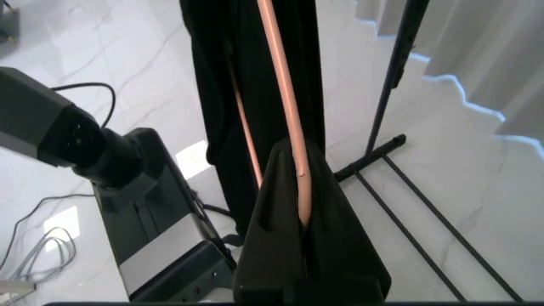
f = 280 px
Check the photo: how much farther is pixel (14, 29) than pixel (517, 196)? Answer in a sentence. Pixel (14, 29) is farther by 103.0 centimetres.
Depth of pixel (156, 201) from the viewer? Tell me briefly. 44.6 centimetres from the camera.
I want to know how far pixel (55, 214) is from the camera. Tell me briefly. Estimated at 119.2 centimetres.
What's the range from the camera to pixel (38, 144)? Tell me briefly. Approximately 31.9 centimetres.
